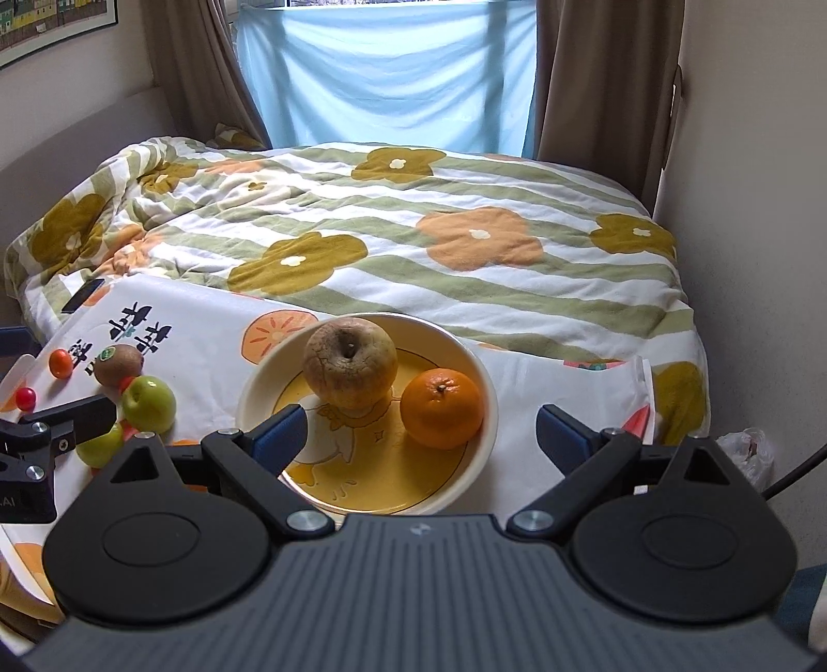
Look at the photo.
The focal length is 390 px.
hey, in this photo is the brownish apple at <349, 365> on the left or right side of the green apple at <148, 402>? Right
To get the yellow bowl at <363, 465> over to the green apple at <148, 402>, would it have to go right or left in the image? Left
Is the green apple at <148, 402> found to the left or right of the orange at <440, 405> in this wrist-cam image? Left
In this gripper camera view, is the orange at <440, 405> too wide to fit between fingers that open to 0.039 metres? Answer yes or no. Yes
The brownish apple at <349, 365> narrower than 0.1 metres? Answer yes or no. Yes
